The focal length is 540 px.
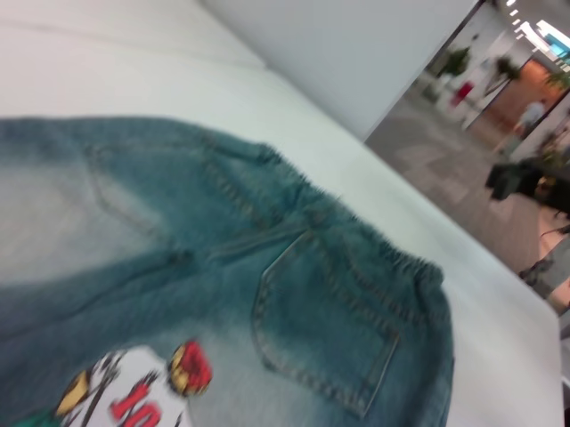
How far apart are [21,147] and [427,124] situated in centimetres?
588.3

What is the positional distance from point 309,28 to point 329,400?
70.9cm

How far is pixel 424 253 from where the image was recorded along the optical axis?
63.6 cm

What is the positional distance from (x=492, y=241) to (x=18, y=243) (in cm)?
381.9

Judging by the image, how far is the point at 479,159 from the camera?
6.072 meters

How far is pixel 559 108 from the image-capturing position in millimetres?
5500

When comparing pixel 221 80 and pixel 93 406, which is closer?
pixel 93 406

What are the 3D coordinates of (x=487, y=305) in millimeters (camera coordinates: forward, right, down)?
(627, 240, 102)

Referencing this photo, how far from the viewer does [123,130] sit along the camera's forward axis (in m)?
0.419

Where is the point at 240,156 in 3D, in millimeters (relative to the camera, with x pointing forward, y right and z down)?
(514, -37, -58)

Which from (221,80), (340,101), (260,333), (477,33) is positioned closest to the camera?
(260,333)

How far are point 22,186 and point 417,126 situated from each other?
17.778 ft

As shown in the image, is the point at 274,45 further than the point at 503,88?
No

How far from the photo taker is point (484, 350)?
52.0 cm

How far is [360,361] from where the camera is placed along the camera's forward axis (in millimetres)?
374

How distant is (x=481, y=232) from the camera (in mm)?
3735

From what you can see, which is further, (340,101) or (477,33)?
(477,33)

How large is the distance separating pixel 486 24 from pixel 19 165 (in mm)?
5930

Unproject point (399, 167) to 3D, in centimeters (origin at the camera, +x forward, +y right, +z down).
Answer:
(381.7, 84.9, -34.7)

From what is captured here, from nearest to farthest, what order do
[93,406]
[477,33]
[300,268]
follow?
[93,406]
[300,268]
[477,33]

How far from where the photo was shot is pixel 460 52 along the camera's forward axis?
570.2 centimetres

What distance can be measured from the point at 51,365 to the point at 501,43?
238.22 inches

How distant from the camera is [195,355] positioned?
0.277 meters
